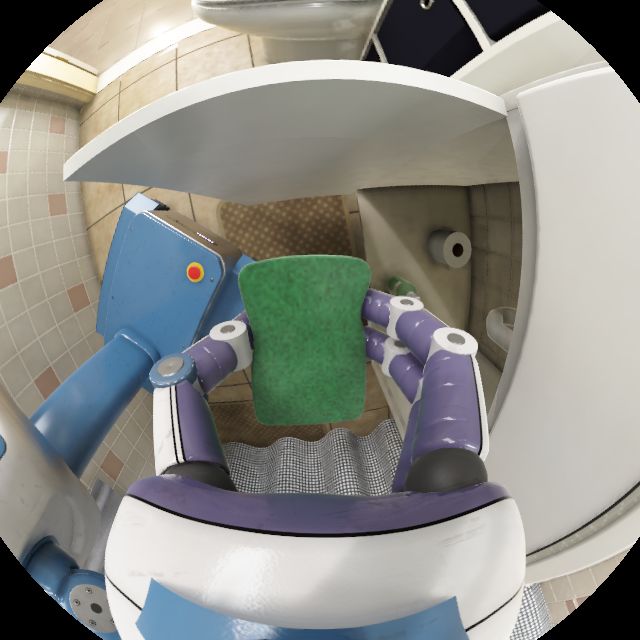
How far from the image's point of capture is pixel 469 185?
54.3 centimetres

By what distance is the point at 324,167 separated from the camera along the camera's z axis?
25.6 centimetres

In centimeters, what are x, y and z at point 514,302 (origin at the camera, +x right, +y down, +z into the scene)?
(54.8, -4.9, 49.4)

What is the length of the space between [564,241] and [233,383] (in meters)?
1.074

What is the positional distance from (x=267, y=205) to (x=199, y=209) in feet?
0.804

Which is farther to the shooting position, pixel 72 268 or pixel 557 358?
pixel 72 268

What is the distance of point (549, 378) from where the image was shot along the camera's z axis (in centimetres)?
9.3

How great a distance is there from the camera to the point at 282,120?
10.9 centimetres

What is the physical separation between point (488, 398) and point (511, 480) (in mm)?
513

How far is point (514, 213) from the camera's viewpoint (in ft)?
1.337

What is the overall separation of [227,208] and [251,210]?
0.084m

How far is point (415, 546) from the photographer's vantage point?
0.018 metres

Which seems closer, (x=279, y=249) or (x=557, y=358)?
(x=557, y=358)

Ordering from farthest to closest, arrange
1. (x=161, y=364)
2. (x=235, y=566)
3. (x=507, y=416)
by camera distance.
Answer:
(x=507, y=416) > (x=161, y=364) > (x=235, y=566)

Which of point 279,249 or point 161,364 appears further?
point 279,249

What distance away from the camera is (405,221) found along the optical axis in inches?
24.06

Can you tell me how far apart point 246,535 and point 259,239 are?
77.7 centimetres

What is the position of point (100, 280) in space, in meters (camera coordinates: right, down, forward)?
(-1.000, -0.180, 0.715)

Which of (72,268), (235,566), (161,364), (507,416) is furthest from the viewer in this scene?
(72,268)

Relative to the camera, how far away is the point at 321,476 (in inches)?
33.68

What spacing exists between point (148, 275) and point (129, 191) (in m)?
0.494

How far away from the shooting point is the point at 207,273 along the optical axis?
1.640 feet

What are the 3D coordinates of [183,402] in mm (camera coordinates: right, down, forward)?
(-43, 26, 61)
